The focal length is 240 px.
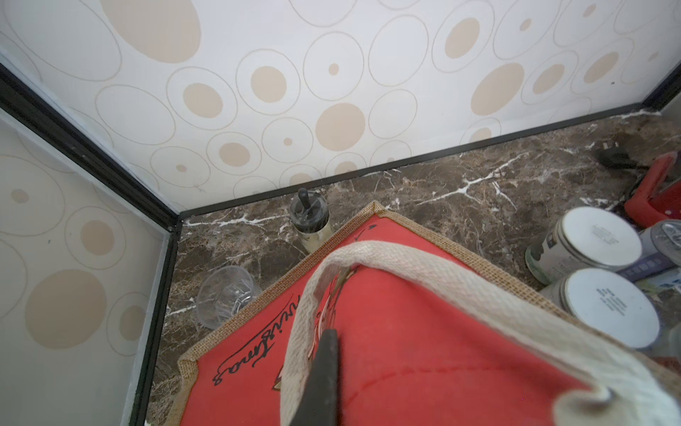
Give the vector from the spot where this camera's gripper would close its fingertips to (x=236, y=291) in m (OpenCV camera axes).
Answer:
(-0.166, 0.071, 0.296)

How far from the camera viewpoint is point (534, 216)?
1.458 ft

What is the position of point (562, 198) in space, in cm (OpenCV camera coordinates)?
(43.1, -2.5, 45.7)

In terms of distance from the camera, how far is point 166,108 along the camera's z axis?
393 mm

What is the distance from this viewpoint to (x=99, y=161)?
1.342ft

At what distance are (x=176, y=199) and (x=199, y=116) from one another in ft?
0.735

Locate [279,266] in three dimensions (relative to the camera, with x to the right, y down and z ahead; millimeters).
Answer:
(-110, 95, 451)

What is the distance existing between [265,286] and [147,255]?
0.287m

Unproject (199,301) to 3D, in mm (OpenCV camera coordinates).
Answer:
(-198, 119, 340)

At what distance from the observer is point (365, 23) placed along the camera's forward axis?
0.359 meters

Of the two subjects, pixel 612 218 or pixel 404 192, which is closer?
pixel 612 218

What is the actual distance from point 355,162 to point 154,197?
0.448 meters

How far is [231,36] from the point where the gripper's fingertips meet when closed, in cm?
40.2

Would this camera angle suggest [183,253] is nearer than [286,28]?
No

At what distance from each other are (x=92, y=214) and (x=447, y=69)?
0.678 metres

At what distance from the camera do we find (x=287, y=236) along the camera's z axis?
48.3 cm

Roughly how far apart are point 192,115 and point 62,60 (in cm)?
15.3

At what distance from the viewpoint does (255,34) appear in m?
0.341

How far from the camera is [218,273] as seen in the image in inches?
14.22

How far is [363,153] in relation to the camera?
1.818ft

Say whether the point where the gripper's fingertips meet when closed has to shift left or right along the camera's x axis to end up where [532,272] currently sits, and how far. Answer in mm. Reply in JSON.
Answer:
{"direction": "right", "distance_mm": 317}

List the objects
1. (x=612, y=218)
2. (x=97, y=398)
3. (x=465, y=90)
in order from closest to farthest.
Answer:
1. (x=612, y=218)
2. (x=97, y=398)
3. (x=465, y=90)

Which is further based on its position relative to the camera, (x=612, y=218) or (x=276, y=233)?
(x=276, y=233)

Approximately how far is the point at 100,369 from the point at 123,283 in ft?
0.427

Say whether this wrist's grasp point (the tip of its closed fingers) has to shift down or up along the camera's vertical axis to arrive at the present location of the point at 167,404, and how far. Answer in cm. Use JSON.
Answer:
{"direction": "down", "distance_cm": 21.8}

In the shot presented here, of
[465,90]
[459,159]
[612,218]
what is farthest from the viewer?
[459,159]

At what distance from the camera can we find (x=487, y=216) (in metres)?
0.455
